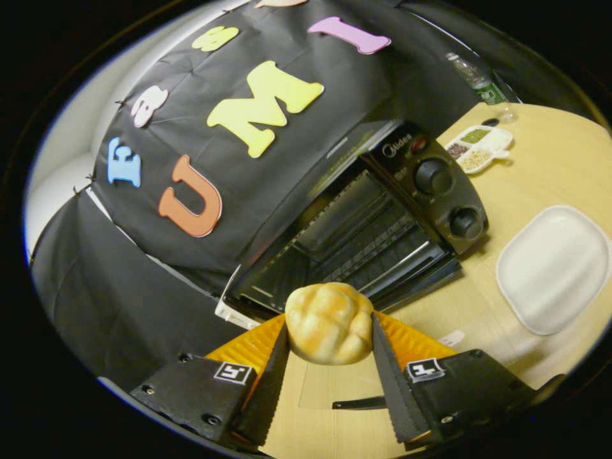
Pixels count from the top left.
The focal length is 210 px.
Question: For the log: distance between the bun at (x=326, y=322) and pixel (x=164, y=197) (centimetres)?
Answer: 87.9cm

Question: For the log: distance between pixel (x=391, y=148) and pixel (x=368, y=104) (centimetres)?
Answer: 49.1cm

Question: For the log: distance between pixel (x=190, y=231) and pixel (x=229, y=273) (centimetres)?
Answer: 29.2cm

